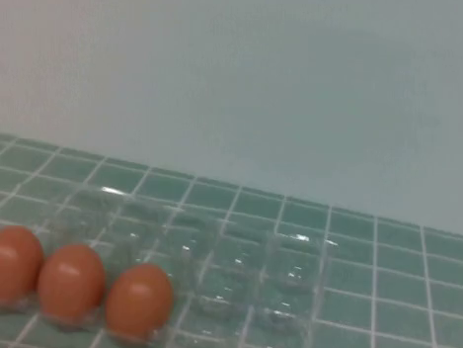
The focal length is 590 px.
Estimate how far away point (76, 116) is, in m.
0.604
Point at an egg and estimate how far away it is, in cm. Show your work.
Pixel: (71, 283)
Edges: (71, 244), (71, 324)
Size in the image = 324 - 244 = 80 px
Actual size ~ 5.1 cm
Distance from the camera = focal length * actual size / size in the image = 590 * 5.1 / 80 = 37.6 cm
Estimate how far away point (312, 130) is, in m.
0.574
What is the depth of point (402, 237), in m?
0.560
